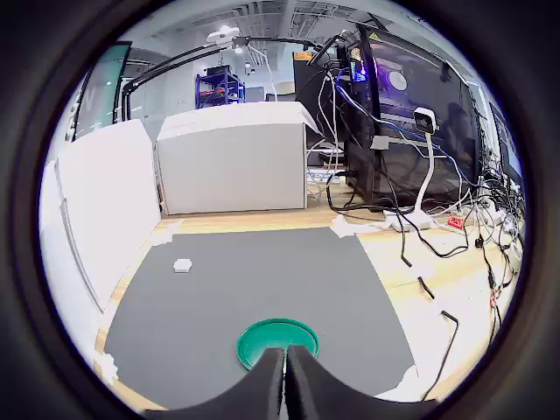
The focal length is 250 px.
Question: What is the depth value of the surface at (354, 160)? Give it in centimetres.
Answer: 58.5 cm.

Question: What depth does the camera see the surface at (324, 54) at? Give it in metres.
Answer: Depth: 0.479 m.

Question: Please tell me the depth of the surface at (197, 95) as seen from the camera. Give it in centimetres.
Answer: It's 359.8 cm away.

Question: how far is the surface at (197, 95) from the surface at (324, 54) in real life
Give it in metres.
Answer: Around 3.921 m, point to point.

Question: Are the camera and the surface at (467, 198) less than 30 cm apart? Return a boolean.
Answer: False

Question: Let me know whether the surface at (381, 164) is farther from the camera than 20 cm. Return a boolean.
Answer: True

